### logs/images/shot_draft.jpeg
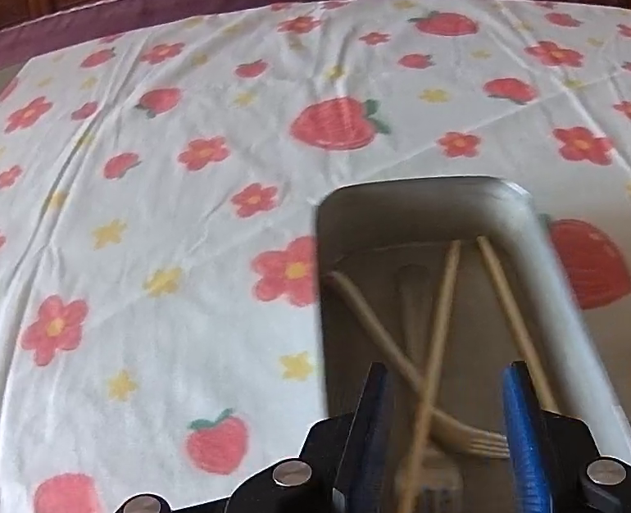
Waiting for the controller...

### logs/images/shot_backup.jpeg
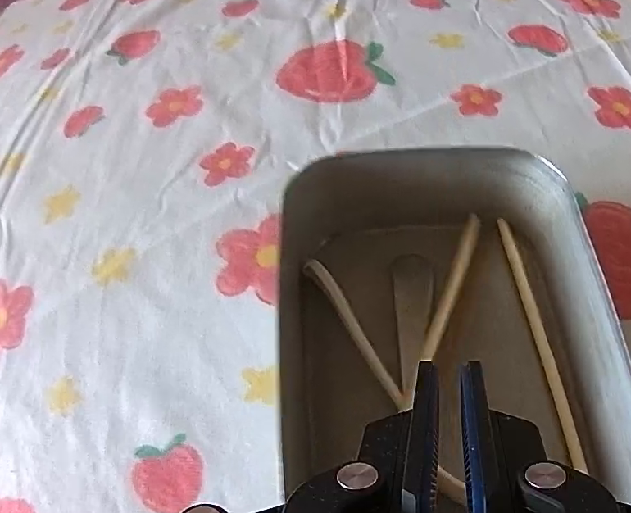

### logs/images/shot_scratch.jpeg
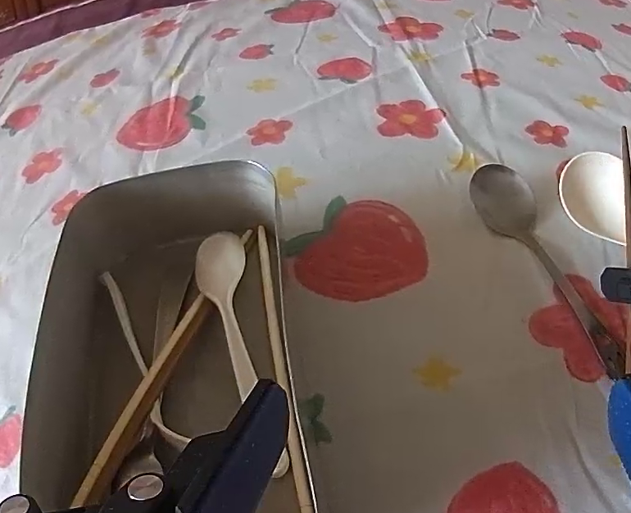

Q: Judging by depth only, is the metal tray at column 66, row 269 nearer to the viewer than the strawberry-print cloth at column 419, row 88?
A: Yes
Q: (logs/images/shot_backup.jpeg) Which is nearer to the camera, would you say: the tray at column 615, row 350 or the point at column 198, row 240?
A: The tray at column 615, row 350
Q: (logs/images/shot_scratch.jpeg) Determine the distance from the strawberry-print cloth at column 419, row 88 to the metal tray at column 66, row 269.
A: About 31.0 centimetres
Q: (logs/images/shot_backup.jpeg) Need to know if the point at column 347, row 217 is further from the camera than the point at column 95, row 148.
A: No
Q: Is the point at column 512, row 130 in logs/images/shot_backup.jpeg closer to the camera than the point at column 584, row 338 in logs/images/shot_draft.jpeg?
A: No
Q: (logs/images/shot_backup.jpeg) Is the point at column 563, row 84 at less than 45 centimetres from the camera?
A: Yes
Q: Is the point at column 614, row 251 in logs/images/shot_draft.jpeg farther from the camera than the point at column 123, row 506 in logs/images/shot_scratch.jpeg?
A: Yes
